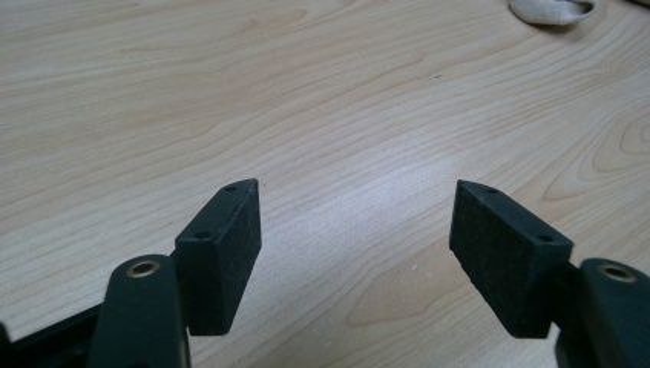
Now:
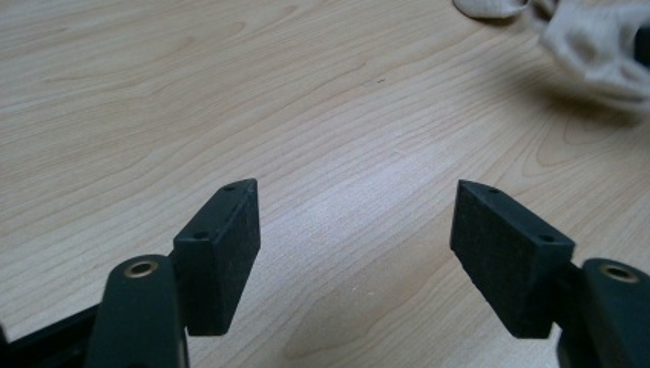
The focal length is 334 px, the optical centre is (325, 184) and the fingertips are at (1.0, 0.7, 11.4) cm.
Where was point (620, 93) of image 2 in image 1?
out of view
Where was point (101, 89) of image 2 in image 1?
[172, 62]
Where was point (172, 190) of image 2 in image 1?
[240, 160]
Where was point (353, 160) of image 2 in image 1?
[411, 148]
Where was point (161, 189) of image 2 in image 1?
[229, 158]
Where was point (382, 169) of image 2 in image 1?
[439, 160]
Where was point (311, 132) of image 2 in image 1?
[371, 119]
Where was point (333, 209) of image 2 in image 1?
[393, 192]
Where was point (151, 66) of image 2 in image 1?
[217, 44]
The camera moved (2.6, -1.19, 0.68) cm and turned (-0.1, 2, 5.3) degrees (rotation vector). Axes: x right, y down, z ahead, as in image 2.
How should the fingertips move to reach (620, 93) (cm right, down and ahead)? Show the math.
Same point in image 1: out of view, so can't triangulate
Depth by eye ≈ 19.8 cm
Right of the camera ≈ 17.7 cm
Down from the camera ≈ -5.5 cm
From the fingertips = (right, down, depth) − fingertips = (17.7, -5.5, 19.8) − (1.0, 0.7, 11.4) = (16.7, -6.2, 8.4) cm
Between the fingers? no
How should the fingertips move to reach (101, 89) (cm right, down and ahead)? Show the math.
Same point in image 1: (172, 62)
Lens distortion: small
Corrected for the turn = (172, 62) rotated by (0.1, -2, -5.3) degrees = (147, 75)
Shift in x = 147 − 101 = 46 px
Pixels from centre = 147 − 325 = -178 px
Depth = (focal length × move right − pixels from centre × move ahead) ÷ shift = (334 × 2.6 − (-178) × 0.68) ÷ 46 = (868.4 − (-121.04)) ÷ 46 = 989.44 ÷ 46 = 21.5 cm
Right of the camera = (x − centre x) × depth ÷ focal length = (101 − 325) × 21.5 ÷ 334 = -14.4 cm
Down from the camera = (y − centre y) × depth ÷ focal length = (89 − 184) × 21.5 ÷ 334 = -6.1 cm
From the fingertips = (right, down, depth) − fingertips = (-14.4, -6.1, 21.5) − (1.0, 0.7, 11.4) = (-15.4, -6.8, 10.1) cm
Between the fingers? no
